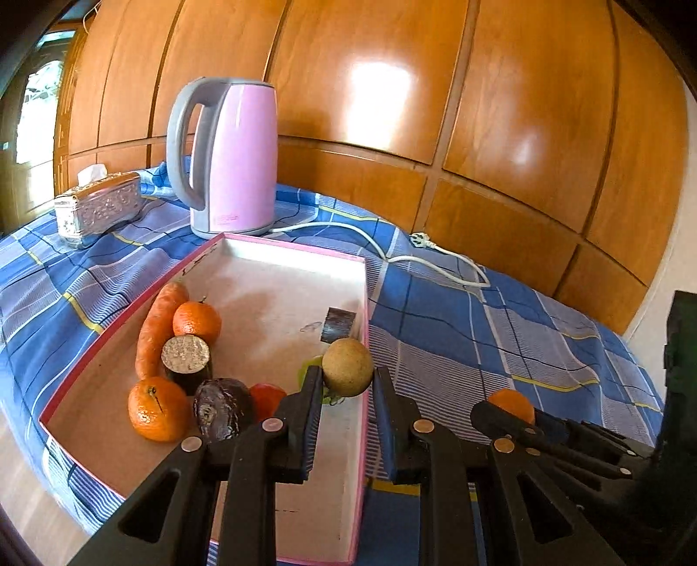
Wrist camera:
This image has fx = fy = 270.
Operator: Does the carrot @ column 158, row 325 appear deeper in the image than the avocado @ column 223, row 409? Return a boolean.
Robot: true
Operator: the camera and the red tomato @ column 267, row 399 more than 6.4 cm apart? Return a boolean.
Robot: true
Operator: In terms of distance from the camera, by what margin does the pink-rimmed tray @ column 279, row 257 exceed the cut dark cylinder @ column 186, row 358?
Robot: about 16.9 cm
